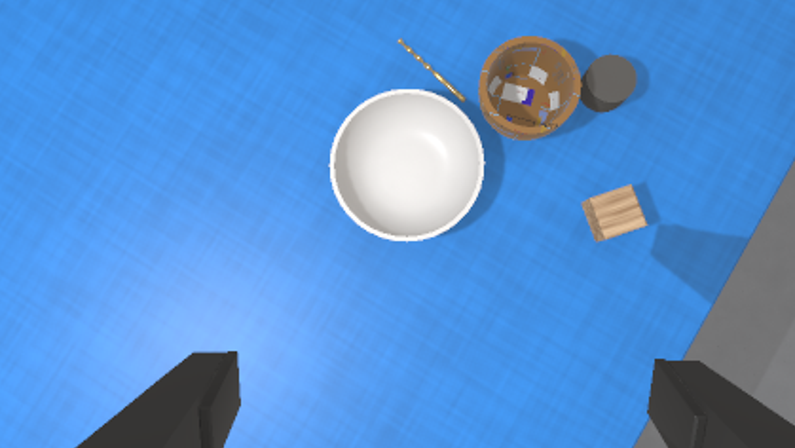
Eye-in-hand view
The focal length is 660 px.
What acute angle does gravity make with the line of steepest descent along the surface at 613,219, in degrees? 90
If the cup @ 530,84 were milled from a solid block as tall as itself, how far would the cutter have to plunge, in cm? 4.4
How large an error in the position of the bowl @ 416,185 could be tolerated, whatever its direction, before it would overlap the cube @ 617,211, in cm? 6.9
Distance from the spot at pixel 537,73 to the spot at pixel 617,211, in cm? 10.9
